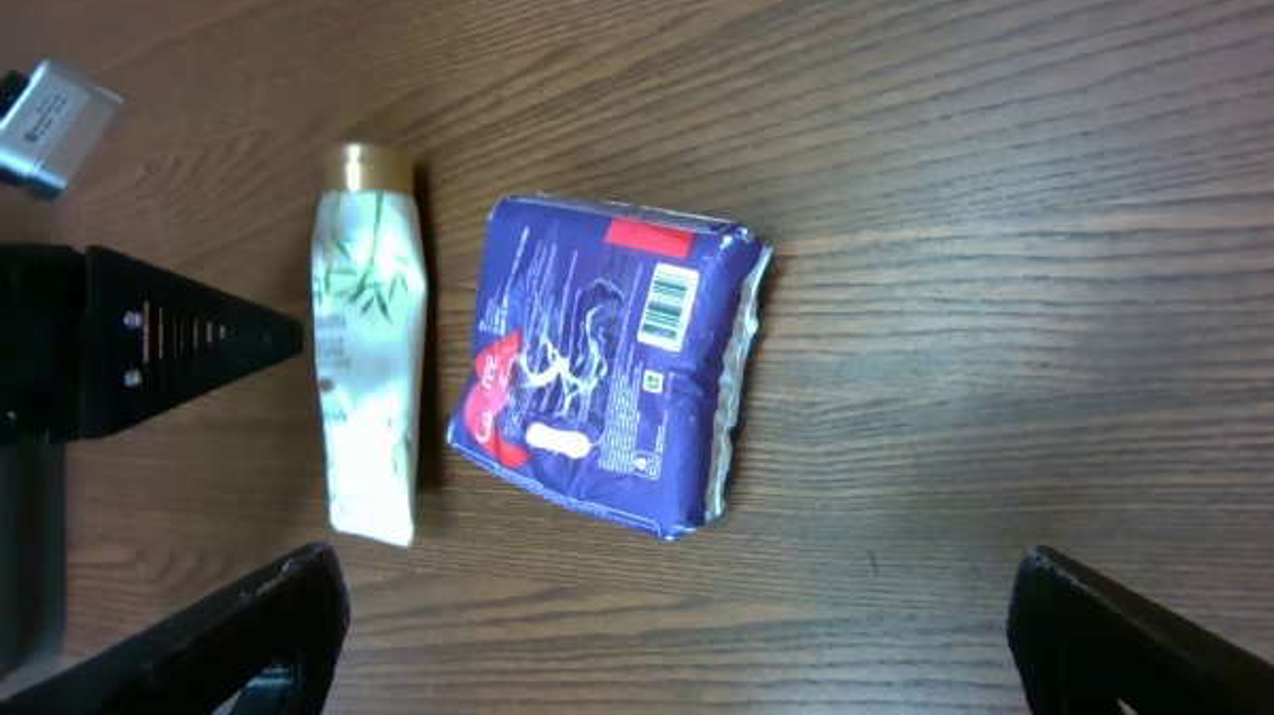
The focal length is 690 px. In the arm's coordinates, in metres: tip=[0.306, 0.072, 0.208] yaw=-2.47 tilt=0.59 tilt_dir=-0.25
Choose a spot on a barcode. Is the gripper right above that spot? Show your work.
Barcode: pixel (672, 291)
Where the gripper would land: (868, 427)
Error right in the picture ≈ -0.070 m
Error up in the picture ≈ 0.057 m
Picture right, in the arm's axes = (cos(yaw), sin(yaw)) = (cos(-2.47), sin(-2.47)) = (-0.783, -0.622)
Picture up, in the arm's axes = (-sin(yaw), cos(yaw)) = (0.622, -0.783)
Move = error right × picture right + error up × picture up = -0.070 × (-0.783, -0.622) + 0.057 × (0.622, -0.783) = (0.090, -0.001) m
Goal = tip + move = (0.306, 0.072) + (0.090, -0.001) = (0.396, 0.071) m
Distance to move = √(0.090² + (-0.001)²) = 0.090 m
Lined up (within 0.02 m)? 0.090 ≥ 0.02, so no
